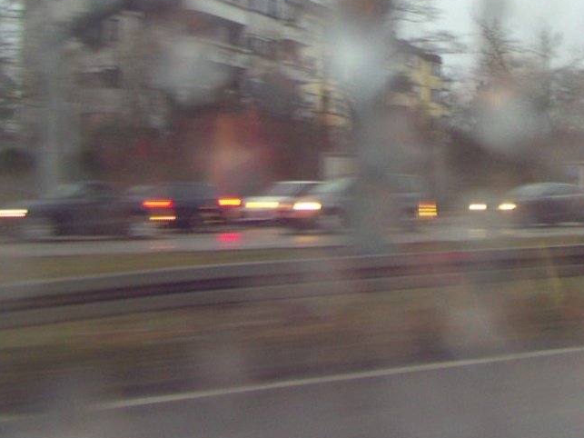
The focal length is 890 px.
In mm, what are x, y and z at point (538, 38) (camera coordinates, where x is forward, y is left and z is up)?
(47170, -13204, 9277)

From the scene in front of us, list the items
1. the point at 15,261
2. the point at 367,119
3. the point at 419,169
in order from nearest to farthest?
the point at 15,261 → the point at 367,119 → the point at 419,169

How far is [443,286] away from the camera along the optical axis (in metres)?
10.4

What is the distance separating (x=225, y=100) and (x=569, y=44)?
18.8 meters

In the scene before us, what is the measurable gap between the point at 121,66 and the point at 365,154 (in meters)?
43.9

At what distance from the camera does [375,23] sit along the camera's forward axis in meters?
13.8

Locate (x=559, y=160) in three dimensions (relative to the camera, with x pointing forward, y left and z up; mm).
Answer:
(47911, -14412, 3043)

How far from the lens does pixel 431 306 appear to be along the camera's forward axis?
8.59 metres

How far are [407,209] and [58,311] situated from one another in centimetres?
1888

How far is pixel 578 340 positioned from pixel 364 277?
6.18 feet

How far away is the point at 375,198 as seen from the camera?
1398cm

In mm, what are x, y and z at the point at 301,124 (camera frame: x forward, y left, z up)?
(41949, -482, 4268)

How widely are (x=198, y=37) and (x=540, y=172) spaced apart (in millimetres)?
19350

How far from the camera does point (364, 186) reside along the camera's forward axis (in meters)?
13.9

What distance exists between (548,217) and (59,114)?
20567 mm

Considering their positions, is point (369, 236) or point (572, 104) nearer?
point (369, 236)

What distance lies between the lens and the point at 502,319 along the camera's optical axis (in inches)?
313

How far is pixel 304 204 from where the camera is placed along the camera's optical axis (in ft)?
76.3

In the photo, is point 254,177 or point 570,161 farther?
point 570,161

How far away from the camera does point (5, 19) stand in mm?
44536

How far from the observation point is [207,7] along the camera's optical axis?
54872mm

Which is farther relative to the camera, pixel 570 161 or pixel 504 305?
pixel 570 161

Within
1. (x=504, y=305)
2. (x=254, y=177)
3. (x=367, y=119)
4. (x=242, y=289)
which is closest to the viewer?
(x=242, y=289)
